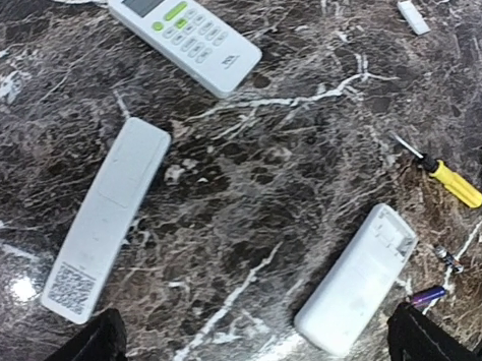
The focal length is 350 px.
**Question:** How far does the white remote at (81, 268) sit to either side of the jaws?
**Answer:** 11.4 cm to the left

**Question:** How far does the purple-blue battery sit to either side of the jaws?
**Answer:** 16.2 cm to the right

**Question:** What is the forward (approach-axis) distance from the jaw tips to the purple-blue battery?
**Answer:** 13.5 cm

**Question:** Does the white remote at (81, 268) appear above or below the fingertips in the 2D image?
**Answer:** above

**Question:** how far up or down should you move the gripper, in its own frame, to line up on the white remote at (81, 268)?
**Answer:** 7.0 cm down

